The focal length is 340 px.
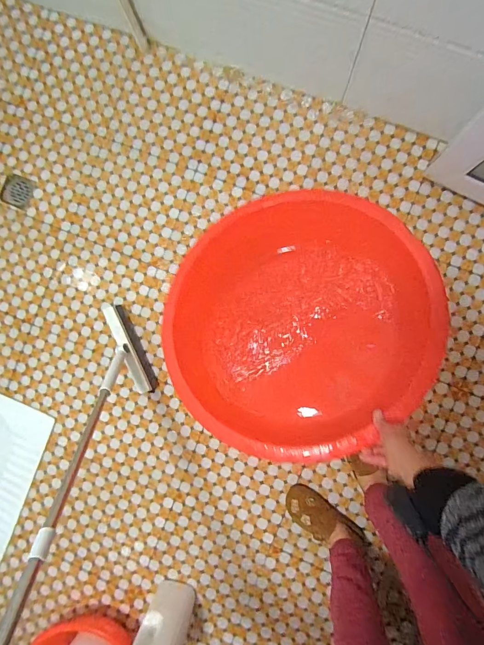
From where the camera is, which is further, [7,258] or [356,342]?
[7,258]

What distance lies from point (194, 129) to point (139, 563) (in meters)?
1.261

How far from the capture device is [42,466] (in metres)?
1.006

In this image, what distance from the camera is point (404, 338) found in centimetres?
79.9

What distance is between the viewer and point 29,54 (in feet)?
3.361

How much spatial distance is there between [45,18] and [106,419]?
1201 mm

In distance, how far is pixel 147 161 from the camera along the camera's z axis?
1.001 metres

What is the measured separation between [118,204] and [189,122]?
0.318 metres

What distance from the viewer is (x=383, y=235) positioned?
814mm

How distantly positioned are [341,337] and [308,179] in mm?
453

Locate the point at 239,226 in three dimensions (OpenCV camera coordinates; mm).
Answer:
(-5, -252, 891)

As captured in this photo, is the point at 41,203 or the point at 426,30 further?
the point at 41,203

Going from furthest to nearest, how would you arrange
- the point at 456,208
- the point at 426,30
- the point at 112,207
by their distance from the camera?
the point at 112,207 → the point at 456,208 → the point at 426,30

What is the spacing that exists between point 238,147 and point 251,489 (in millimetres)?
965

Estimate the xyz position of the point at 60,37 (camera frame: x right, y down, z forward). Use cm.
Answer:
(-53.7, -84.5, 100.8)

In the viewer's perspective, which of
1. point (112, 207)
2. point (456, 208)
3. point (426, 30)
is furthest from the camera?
point (112, 207)

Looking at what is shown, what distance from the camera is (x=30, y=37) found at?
1025mm

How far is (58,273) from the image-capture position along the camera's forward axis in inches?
40.42

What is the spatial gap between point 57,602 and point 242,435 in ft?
2.595

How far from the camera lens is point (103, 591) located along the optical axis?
0.983 metres

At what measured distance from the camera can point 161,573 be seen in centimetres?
97.3

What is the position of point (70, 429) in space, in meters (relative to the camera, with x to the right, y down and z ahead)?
(-0.511, 0.318, 1.016)

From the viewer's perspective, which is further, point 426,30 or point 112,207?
point 112,207
